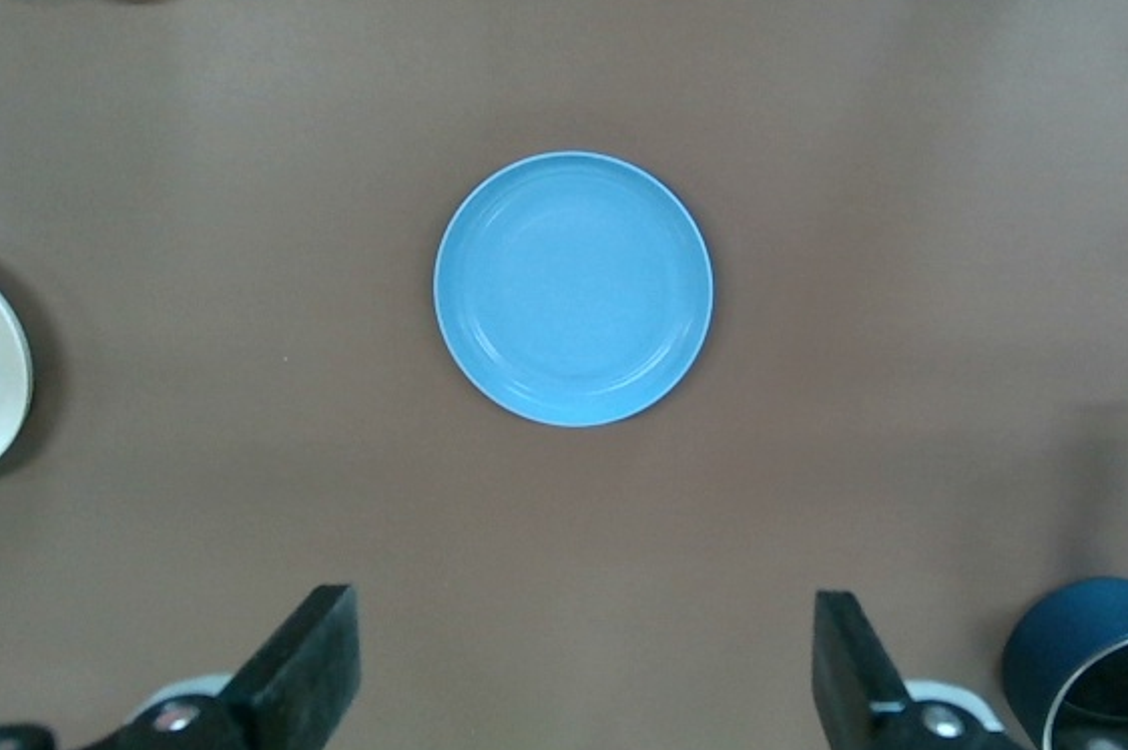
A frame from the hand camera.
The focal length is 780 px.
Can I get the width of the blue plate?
I'd estimate 7.8 inches.
